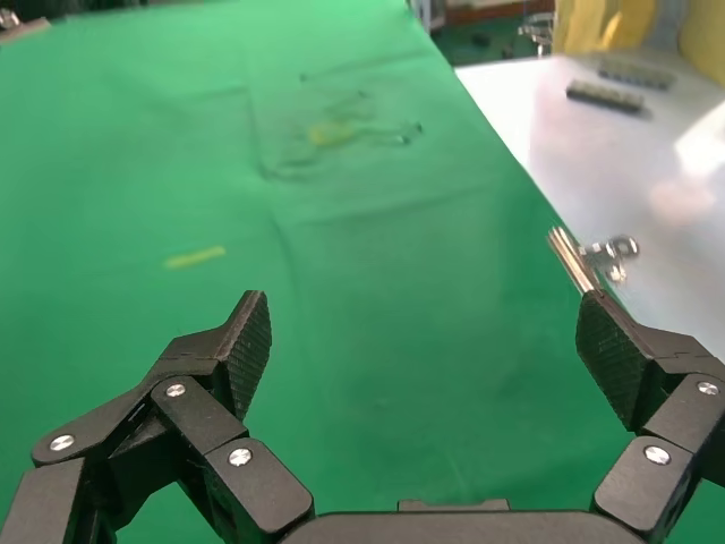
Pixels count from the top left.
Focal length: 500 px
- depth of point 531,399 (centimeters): 30
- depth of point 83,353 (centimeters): 36
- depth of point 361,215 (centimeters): 44
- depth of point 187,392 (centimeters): 10
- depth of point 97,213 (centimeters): 47
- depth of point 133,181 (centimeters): 50
